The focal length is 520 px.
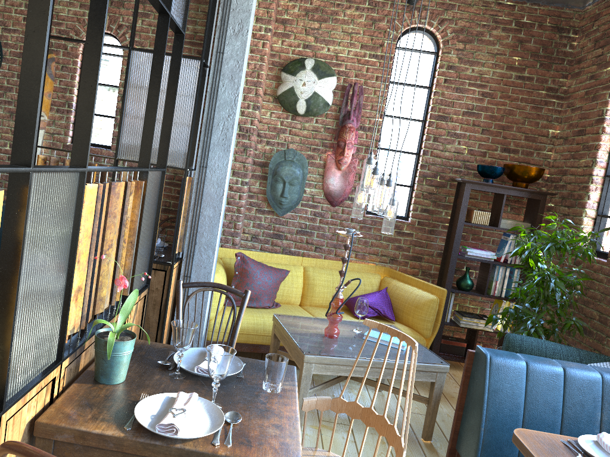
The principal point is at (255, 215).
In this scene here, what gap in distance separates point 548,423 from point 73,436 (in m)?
2.05

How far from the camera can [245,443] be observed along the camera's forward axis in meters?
1.50

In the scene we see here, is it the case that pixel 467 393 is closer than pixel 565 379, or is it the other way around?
pixel 565 379

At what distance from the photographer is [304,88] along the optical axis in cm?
470

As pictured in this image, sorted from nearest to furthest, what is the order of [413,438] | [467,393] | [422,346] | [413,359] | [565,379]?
[413,359] < [565,379] < [467,393] < [413,438] < [422,346]

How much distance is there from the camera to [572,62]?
4.67 m

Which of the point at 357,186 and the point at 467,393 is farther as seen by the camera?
the point at 357,186

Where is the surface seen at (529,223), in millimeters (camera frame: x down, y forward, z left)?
(74, 4596, -2405)

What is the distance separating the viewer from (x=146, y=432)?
4.84 ft

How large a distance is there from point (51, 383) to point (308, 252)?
3.57 metres

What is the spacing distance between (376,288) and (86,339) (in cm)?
337

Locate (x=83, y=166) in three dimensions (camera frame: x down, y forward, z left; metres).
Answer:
(-0.14, 1.56, 0.51)

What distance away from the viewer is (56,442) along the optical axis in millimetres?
1457

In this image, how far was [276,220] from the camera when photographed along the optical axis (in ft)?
16.2

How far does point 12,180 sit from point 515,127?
465 centimetres

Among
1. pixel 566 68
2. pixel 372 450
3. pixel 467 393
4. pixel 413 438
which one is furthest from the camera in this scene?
pixel 566 68

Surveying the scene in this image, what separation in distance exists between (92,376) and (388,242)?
11.9 feet

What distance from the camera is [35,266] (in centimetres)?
136

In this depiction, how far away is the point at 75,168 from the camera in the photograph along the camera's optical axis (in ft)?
4.83

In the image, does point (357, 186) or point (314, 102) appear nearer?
point (357, 186)

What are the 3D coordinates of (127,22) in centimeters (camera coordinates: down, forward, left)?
(-178, 487, 119)

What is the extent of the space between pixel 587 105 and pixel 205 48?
3.20m

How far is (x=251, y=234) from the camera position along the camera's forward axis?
4.97m
